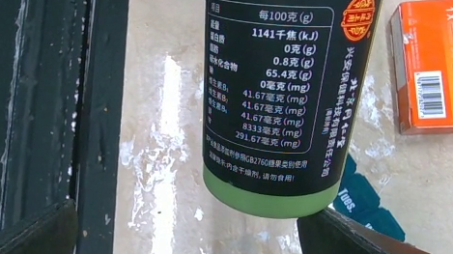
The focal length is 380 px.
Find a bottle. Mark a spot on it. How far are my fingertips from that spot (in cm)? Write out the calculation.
Where the fingertips would meet: pixel (186, 207), depth ≈ 14.9 cm
Bottle: pixel (293, 6), depth ≈ 9.1 cm
Forward = object depth − fingertip depth = 9.1 − 14.9 = -5.8 cm
Right of the fingertips ≈ 2.6 cm
Down from the fingertips ≈ -5.5 cm
Straight-line distance = √(forward² + right² + down²) = √((-5.8)² + 2.6² + (-5.5)²) = 8.4 cm
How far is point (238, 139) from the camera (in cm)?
11.2
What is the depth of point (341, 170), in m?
0.12
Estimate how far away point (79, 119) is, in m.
0.34
